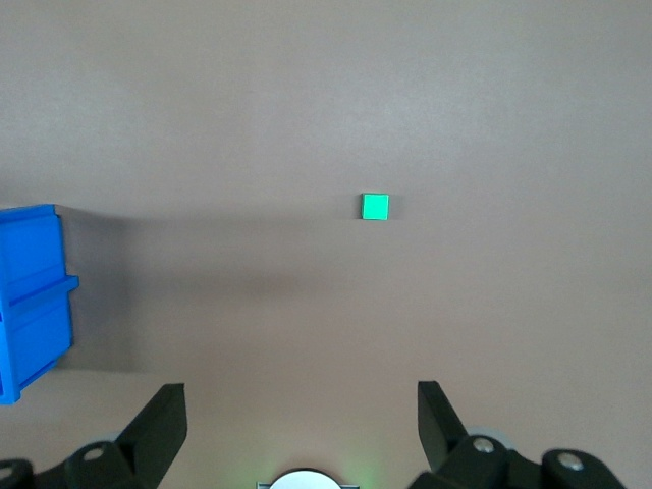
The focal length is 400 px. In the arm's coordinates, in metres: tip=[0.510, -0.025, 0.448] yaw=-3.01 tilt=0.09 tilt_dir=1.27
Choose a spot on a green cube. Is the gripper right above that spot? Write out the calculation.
Green cube: at (374, 203)
Where the gripper would land: (330, 225)
Offset right in the image: about 0.064 m
Offset up in the image: about 0.037 m
Image right, in the arm's axes = (cos(yaw), sin(yaw)) = (cos(-3.01), sin(-3.01)) = (-0.991, -0.131)
Image up, in the arm's axes = (-sin(yaw), cos(yaw)) = (0.131, -0.991)
Move = offset right * image right + offset up * image up = 0.064 * (-0.991, -0.131) + 0.037 * (0.131, -0.991) = (-0.059, -0.045) m
Target = tip + move = (0.510, -0.025) + (-0.059, -0.045) = (0.451, -0.070) m
Distance to move = sqrt((-0.059)^2 + (-0.045)^2) = 0.074 m
Lined up (within 0.02 m)? 0.074 >= 0.02, so no
